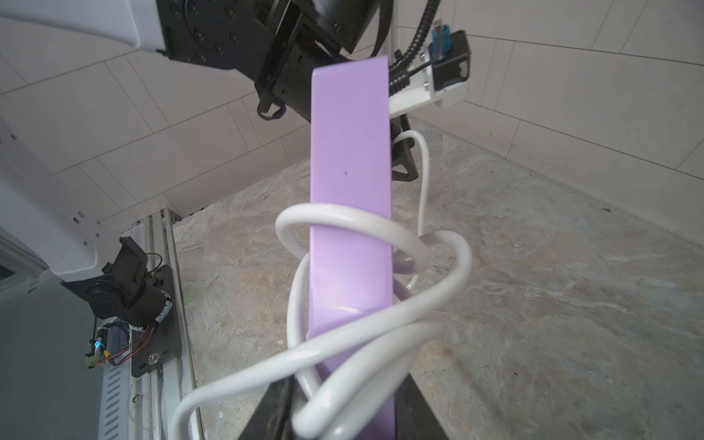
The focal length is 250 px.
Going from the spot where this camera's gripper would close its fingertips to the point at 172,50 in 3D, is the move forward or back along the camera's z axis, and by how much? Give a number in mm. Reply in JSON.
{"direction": "forward", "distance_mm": 88}

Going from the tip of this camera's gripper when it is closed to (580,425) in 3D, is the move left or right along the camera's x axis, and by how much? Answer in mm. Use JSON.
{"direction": "right", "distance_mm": 262}

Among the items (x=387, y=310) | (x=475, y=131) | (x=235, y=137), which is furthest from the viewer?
(x=235, y=137)

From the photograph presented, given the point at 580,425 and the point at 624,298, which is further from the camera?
the point at 624,298

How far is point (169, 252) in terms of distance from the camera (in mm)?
562

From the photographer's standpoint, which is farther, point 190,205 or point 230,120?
point 190,205

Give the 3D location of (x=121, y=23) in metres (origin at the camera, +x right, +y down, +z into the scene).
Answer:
(-0.149, -0.133, 0.167)

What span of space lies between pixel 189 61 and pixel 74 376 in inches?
20.19

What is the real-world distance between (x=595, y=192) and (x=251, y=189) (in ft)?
2.441

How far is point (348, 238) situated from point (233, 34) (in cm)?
19.8

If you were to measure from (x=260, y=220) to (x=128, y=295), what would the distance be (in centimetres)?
27.3

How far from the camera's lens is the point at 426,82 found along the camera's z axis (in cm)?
22.3

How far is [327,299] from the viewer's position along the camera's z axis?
0.078 meters

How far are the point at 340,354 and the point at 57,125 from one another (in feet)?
2.428

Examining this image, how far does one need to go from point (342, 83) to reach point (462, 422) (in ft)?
1.161

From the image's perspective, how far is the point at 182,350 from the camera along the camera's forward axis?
1.327 feet

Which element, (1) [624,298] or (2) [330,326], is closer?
(2) [330,326]

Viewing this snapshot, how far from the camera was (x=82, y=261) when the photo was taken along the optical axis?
0.315 meters

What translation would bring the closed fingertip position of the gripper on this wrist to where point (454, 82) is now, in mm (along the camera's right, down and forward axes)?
(97, -172, 117)

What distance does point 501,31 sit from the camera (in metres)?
0.469

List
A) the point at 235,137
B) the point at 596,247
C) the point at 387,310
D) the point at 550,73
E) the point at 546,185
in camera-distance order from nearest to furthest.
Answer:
the point at 387,310
the point at 596,247
the point at 550,73
the point at 546,185
the point at 235,137

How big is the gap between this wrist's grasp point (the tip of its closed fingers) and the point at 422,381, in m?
0.280

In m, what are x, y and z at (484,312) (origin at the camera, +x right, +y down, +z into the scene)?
(0.211, 0.109, 0.363)

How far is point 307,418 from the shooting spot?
2.40 inches

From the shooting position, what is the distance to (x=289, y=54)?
21.1cm

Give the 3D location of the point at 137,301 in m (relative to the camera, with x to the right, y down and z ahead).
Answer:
(-0.326, 0.101, 0.394)

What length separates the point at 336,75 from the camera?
0.087 meters
